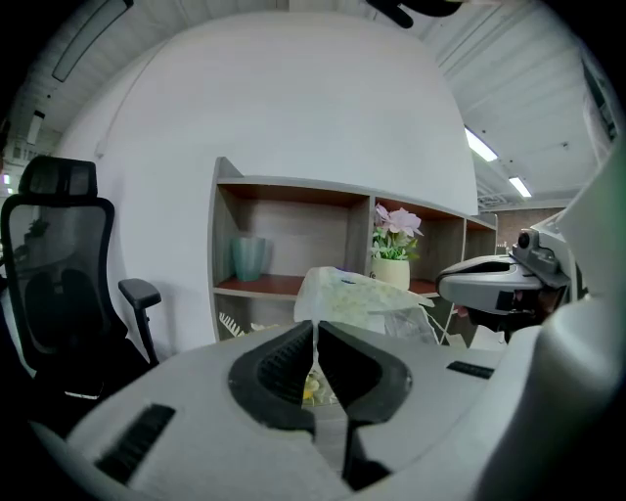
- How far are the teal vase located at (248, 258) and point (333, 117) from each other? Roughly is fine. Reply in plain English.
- Roughly 19 in in a straight line.
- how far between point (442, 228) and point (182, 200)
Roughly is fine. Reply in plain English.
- Just about 32 in.
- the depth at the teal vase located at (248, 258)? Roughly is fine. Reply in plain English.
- Its depth is about 13 in.
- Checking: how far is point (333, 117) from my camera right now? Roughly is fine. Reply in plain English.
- Somewhere near 14 in.
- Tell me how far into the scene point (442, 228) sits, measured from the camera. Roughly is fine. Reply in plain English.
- About 15 in from the camera.
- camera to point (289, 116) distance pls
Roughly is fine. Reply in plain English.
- 14 in.
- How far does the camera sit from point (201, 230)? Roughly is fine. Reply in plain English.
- Roughly 14 in.
